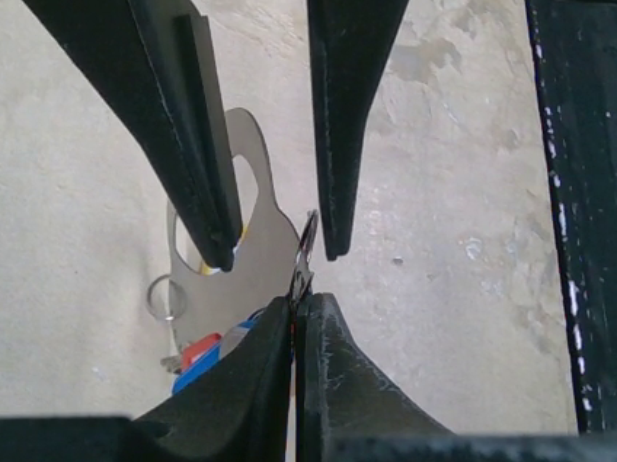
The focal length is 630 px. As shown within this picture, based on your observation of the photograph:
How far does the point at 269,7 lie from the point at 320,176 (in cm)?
26.6

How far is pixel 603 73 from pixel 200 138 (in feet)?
1.19

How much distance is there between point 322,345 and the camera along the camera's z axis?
112 mm

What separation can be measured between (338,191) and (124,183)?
8.29 inches

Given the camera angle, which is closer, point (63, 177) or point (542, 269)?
point (63, 177)

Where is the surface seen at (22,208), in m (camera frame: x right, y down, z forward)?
(-0.131, -0.011, 0.292)

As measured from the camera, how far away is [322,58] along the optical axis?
0.10 metres

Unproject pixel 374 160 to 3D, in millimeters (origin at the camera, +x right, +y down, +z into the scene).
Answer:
(37, -39, 342)

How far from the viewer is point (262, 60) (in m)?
0.34

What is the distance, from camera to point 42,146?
303 mm

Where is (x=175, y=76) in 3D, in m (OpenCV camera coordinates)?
(-0.021, -0.025, 0.101)

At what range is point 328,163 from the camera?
0.372ft

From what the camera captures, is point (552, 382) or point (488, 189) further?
point (488, 189)

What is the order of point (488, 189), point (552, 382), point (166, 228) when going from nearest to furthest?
point (166, 228), point (552, 382), point (488, 189)

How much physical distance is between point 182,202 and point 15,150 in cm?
21.7

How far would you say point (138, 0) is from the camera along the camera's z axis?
87 mm

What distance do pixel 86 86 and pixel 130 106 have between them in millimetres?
237

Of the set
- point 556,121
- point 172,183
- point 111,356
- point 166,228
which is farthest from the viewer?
point 556,121

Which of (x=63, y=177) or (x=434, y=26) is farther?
(x=434, y=26)

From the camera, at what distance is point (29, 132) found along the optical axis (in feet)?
0.99

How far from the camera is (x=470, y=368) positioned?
319mm

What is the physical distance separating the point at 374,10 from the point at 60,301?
0.24 m

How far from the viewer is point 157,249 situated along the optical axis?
301 mm
